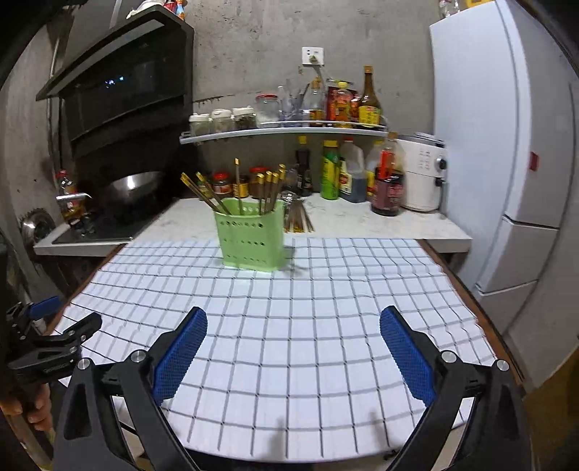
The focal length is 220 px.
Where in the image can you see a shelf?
(282, 132)

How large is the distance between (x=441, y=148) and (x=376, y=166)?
0.276 meters

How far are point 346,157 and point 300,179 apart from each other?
0.673 ft

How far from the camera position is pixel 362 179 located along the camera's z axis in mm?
811

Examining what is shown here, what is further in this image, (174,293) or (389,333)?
(174,293)

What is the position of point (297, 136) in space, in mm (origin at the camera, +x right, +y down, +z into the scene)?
(20, -450, 829)

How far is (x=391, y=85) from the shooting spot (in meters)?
0.694

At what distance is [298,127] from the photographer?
0.703m

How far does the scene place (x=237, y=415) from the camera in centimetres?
21.2

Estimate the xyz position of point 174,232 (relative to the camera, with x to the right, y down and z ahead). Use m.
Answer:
(-0.389, -0.051, 0.665)

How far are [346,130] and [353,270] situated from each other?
1.740 feet

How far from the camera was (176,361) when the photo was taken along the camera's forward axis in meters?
0.073

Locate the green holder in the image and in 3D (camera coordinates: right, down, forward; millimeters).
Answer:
[250,237], at (-84, -20, 443)

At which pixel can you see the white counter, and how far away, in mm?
(354, 219), 718 mm

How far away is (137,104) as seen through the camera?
0.668 meters

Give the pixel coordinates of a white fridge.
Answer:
(507,145)

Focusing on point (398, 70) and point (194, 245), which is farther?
point (398, 70)

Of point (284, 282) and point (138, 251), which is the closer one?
point (284, 282)

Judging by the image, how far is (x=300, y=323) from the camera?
0.349 meters

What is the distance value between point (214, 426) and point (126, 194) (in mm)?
846

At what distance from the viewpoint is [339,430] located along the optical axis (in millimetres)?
193

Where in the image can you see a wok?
(133, 187)
